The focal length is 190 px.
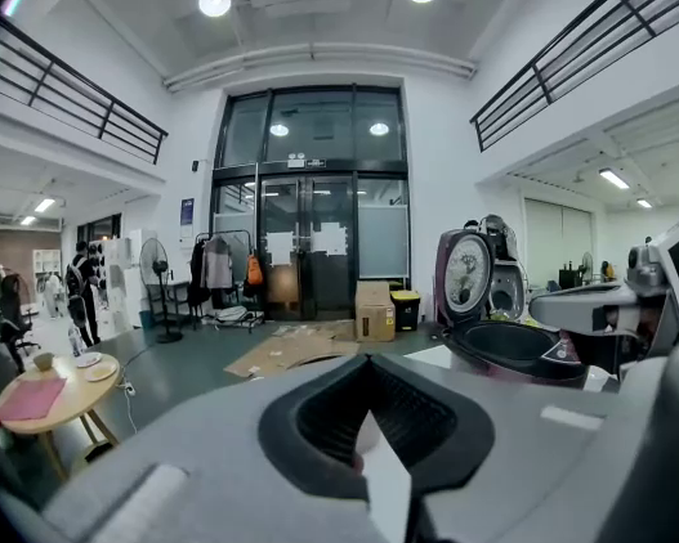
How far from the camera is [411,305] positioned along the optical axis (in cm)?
257.2

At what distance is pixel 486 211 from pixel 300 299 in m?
3.497

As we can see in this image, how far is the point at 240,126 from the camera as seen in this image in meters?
3.058

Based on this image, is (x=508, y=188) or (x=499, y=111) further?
(x=508, y=188)

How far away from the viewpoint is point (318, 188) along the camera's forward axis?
303.9 centimetres

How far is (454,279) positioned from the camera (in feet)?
1.559

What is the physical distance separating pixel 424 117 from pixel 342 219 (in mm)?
2321

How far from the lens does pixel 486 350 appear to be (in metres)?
0.445

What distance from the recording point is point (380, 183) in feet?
9.926

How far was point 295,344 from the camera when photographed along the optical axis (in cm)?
238.5

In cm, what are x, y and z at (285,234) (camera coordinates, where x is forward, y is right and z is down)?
(312.8, -89.0, -59.3)

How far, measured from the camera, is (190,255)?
289.2cm

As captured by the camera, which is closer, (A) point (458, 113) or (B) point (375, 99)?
(A) point (458, 113)

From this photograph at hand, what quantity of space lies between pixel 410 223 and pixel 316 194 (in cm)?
161.9

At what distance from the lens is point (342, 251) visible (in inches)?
123.10

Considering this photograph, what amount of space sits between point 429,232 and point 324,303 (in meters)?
2.054

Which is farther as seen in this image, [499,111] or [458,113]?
[458,113]

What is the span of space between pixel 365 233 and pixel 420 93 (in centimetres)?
284.2

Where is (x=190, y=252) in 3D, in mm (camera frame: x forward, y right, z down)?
(2889, -2507, -281)

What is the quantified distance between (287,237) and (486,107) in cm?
399.4

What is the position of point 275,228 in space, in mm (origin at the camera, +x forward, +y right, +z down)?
(3127, -1069, -701)
